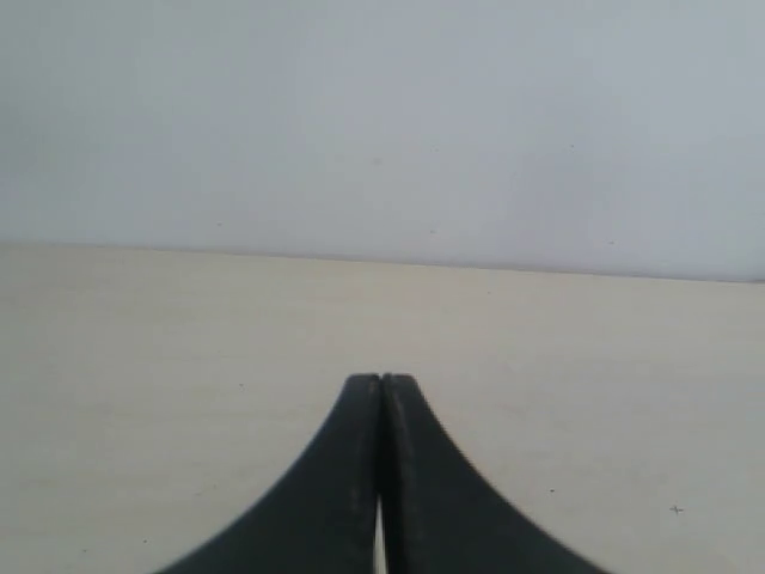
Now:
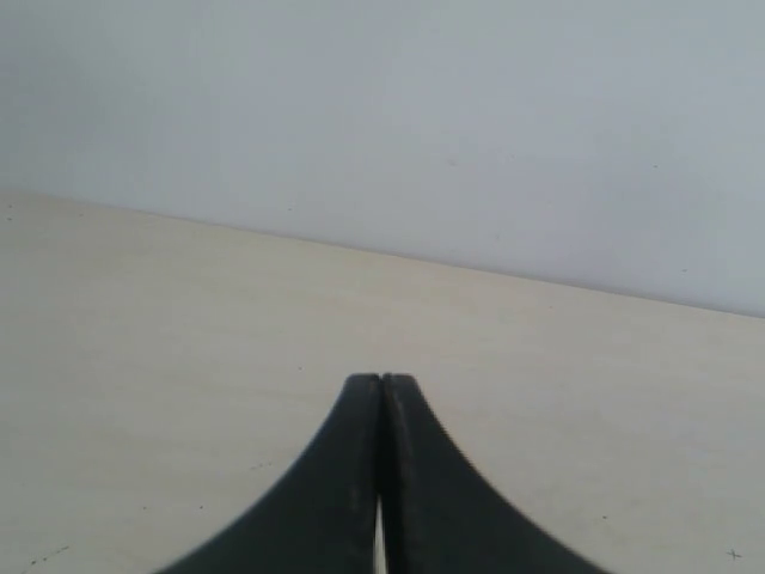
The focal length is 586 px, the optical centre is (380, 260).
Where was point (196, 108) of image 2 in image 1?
[107, 130]
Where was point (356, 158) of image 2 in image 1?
[281, 165]
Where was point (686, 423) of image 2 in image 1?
[623, 389]
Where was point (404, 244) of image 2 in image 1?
[340, 246]
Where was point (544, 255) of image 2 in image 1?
[478, 242]
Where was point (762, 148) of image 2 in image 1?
[668, 119]
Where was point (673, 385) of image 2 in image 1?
[608, 354]
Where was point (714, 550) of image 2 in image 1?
[657, 508]
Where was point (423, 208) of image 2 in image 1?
[354, 209]
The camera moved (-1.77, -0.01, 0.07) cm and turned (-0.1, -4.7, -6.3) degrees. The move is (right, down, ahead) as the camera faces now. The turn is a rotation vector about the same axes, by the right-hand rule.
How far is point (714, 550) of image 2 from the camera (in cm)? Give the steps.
Same point in image 1: (657, 508)
Lens distortion: small
Corrected for the turn = (657, 508) rotated by (0.1, 4.7, 6.3) degrees = (687, 550)
Parallax in x = 687 - 714 = -27 px
Pixels from centre = 687 - 380 = 307 px
Depth = (focal length * move right - pixels from centre * move ahead) / parallax = (586 * (-1.77) - 307 * 0.07) / (-27) = (-1037.22 - 21.49) / (-27) = -1058.71 / (-27) = 39.2 cm
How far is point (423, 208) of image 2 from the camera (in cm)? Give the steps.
Same point in image 1: (354, 209)
Lens distortion: small
Corrected for the turn = (354, 209) rotated by (0.1, 4.7, 6.3) degrees = (408, 208)
Parallax in x = 408 - 423 = -15 px
Pixels from centre = 408 - 380 = 28 px
Depth = (focal length * move right - pixels from centre * move ahead) / parallax = (586 * (-1.77) - 28 * 0.07) / (-15) = (-1037.22 - 1.96) / (-15) = -1039.18 / (-15) = 69.3 cm
